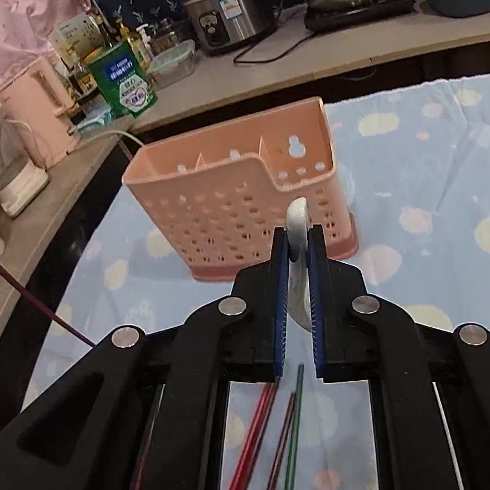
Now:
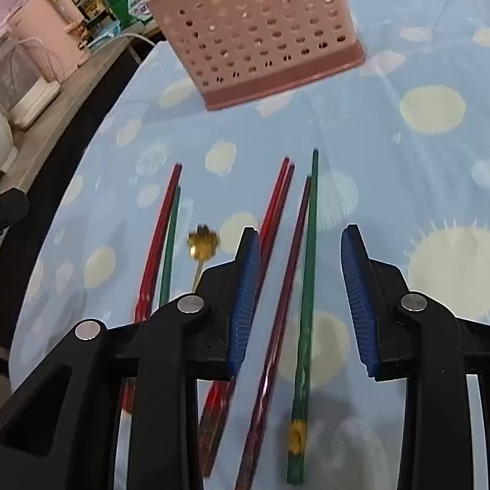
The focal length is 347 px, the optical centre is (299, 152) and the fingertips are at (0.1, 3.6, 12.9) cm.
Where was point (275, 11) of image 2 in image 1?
[264, 213]
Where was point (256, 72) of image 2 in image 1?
[243, 259]
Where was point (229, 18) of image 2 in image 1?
[214, 214]
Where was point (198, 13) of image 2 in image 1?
[181, 205]
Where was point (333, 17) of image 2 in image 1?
[327, 217]
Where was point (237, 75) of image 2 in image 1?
[223, 259]
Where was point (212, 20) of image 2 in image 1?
[197, 213]
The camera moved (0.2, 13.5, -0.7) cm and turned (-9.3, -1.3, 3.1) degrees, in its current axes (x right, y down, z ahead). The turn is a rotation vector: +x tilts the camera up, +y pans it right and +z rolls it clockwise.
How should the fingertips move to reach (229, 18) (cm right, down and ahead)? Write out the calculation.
Match in image 1: (214, 214)
Lens distortion: too large to triangulate
Estimated depth: about 30.3 cm
Right of the camera: about -6.6 cm
Down from the camera: about -12.6 cm
From the fingertips = (right, down, depth) - fingertips = (-6.6, -12.6, 30.3) - (0.1, 3.6, 12.9) = (-6.7, -16.2, 17.4) cm
Between the fingers? no
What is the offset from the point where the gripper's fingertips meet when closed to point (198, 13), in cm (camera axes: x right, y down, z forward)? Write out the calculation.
Match in image 1: (181, 205)
Lens distortion: too large to triangulate
Estimated depth: about 29.8 cm
Right of the camera: about -9.5 cm
Down from the camera: about -13.2 cm
From the fingertips = (right, down, depth) - fingertips = (-9.5, -13.2, 29.8) - (0.1, 3.6, 12.9) = (-9.6, -16.8, 16.9) cm
Between the fingers? no
